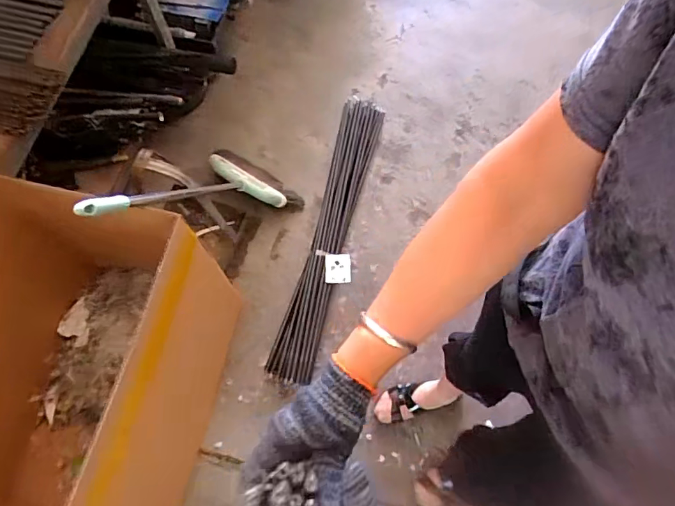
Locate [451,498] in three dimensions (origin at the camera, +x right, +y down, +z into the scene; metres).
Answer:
(0.264, 0.571, 1.100)

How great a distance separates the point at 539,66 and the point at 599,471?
1453 millimetres

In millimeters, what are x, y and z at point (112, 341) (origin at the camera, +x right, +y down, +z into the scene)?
(-559, 218, 1147)

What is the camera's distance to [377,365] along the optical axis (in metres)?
0.402

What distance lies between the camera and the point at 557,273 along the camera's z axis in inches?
15.96

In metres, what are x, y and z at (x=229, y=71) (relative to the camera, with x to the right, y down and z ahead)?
(-0.351, -0.591, 1.496)

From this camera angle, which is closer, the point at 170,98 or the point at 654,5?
the point at 654,5

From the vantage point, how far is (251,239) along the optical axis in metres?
1.403

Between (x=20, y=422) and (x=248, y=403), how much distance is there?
586mm

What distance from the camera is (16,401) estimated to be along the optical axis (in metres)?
1.185

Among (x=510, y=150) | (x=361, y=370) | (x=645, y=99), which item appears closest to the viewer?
(x=645, y=99)

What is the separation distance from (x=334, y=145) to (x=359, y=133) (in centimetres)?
9.6

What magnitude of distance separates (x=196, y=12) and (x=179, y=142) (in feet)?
1.496

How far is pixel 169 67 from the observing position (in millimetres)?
1363

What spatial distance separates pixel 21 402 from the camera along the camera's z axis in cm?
119.3

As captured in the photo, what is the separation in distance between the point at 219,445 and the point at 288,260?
0.529 m

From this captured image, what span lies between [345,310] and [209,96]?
0.811 meters

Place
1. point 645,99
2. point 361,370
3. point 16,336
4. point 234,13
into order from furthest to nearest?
point 234,13 > point 16,336 > point 361,370 > point 645,99

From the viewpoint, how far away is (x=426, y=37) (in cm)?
167.2

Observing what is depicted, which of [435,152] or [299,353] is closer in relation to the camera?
[299,353]

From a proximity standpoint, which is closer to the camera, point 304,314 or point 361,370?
point 361,370

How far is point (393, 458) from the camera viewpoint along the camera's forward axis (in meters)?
1.188

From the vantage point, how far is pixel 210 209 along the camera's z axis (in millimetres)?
1355
